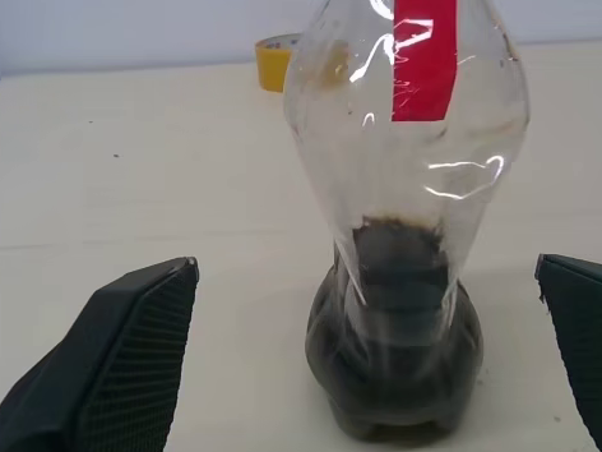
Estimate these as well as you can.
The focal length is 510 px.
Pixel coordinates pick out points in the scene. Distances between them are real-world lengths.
Q1. how far is it the spot at pixel (121,286) to the spot at pixel (97,395)
A1. 2.1 cm

Q2. Looking at this photo, what's the depth of the spot at pixel (420,451)?
A2. 14.9 cm

Q3. Along the viewing direction, how far away is the spot at pixel (587,301)?
A3. 8.2 cm

Q4. Find the depth of the spot at pixel (121,286).
A4. 8.0 cm

Q5. Now determine: the spot at pixel (70,261) or the spot at pixel (97,395), which is farther from the camera?
A5. the spot at pixel (70,261)

Q6. What's the depth of the spot at pixel (65,379) in this frame?
A6. 6.2 cm

Q7. how far is the spot at pixel (420,451) from the spot at pixel (70,261) in real life
A7. 19.7 cm

